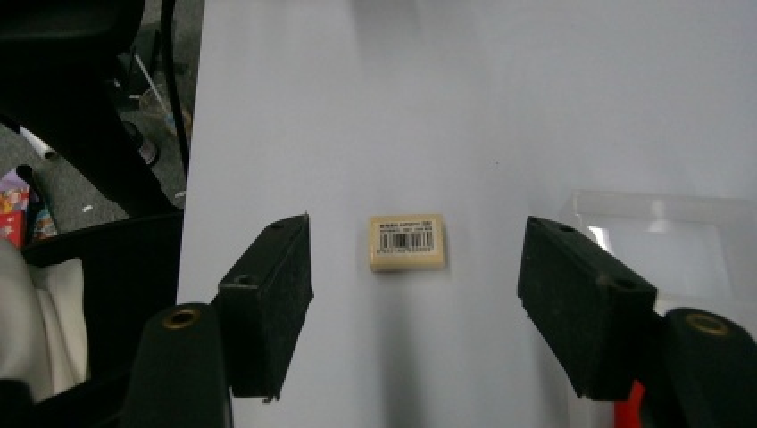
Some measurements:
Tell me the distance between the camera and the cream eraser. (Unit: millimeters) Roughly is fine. 169
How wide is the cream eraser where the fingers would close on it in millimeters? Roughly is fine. 32
